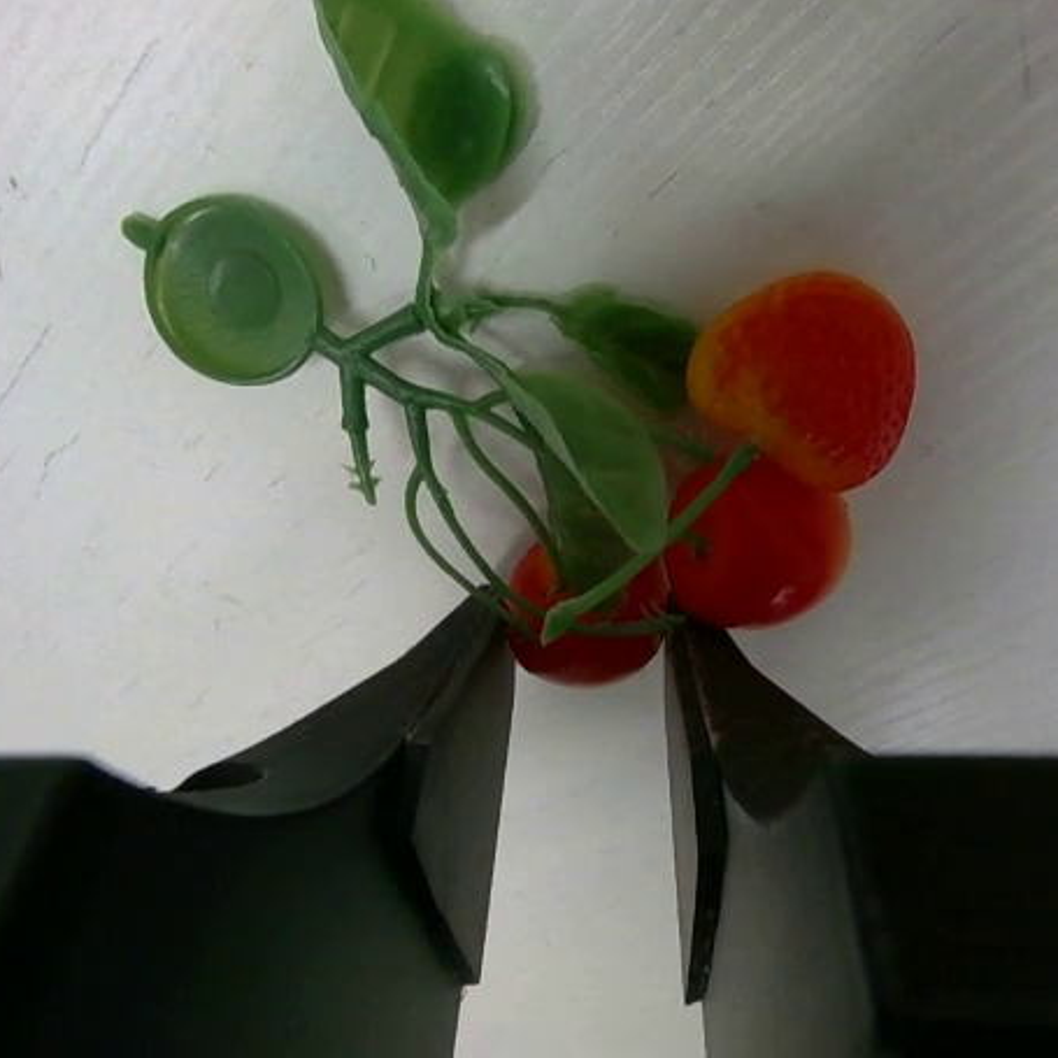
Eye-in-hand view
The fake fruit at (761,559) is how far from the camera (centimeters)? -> 11.8
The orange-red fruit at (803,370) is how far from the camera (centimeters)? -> 10.4
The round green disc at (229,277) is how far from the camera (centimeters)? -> 11.3
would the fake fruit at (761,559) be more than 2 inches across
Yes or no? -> No.
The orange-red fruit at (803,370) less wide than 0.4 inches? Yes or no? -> No.
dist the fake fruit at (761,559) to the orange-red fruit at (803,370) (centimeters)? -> 2.7
